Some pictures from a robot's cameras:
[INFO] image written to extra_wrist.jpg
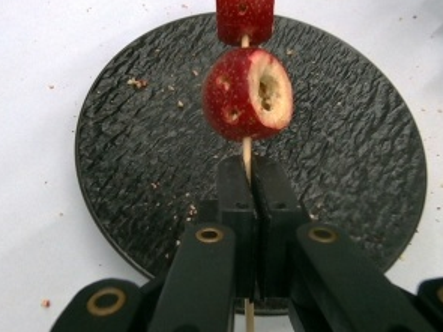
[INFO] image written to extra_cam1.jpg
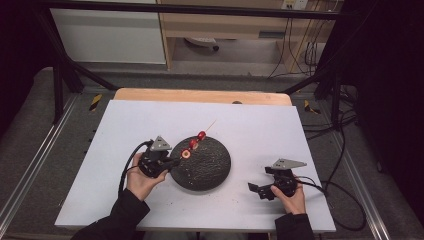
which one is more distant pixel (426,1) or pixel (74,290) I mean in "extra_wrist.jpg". pixel (426,1)
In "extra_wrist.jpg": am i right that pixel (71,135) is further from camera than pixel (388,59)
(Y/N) N
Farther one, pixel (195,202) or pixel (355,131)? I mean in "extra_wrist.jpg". pixel (355,131)
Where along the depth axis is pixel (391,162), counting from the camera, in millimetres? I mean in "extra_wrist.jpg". 200
